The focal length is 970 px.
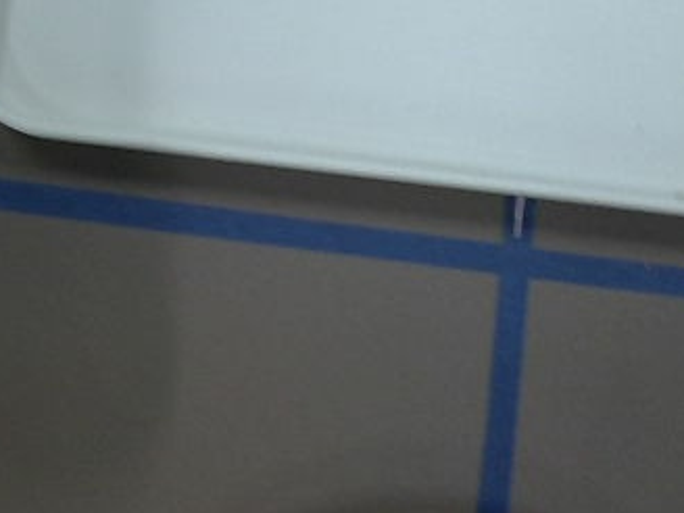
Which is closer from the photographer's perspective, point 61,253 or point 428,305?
point 61,253

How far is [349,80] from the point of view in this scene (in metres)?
0.324

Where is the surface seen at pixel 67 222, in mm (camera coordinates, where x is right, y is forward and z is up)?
(-87, 300, 11)

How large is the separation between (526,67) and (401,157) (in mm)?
55

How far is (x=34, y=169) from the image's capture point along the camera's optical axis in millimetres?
301

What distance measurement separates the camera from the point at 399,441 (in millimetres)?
310

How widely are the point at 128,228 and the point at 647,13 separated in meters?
0.194

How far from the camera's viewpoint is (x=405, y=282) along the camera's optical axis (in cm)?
31.9

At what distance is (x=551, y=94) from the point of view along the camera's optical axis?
337 millimetres

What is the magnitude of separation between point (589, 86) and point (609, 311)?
0.077 meters

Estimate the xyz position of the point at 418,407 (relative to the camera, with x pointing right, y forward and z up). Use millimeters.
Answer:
(24, 313, -48)

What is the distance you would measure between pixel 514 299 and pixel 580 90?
0.076 metres

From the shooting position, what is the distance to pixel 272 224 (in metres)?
0.313

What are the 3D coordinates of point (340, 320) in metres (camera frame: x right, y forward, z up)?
(0.000, 0.313, -0.020)

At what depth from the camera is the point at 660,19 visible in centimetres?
34.9

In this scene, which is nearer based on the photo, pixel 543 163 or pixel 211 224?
pixel 211 224

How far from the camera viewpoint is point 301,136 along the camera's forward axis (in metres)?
0.317

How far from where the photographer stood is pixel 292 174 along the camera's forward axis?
318 mm

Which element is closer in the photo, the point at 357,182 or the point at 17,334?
the point at 17,334

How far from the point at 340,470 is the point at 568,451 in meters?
0.074
